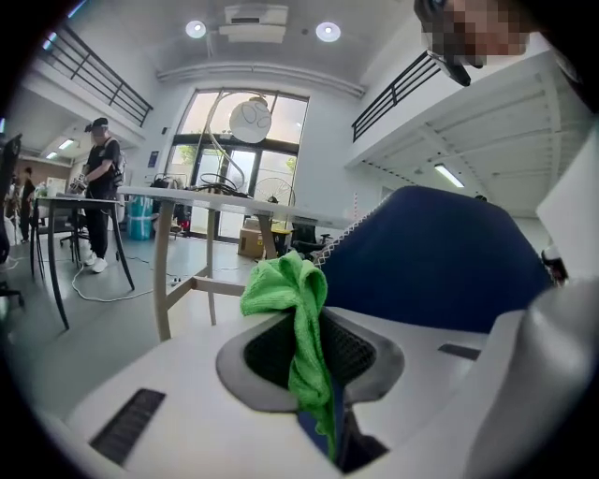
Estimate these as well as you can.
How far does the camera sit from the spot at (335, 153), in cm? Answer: Somewhere near 318.0 cm.
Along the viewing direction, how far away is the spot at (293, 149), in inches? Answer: Looks like 126.0 in.
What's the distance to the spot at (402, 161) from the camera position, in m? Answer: Its depth is about 2.653 m.
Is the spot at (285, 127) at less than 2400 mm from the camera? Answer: No.
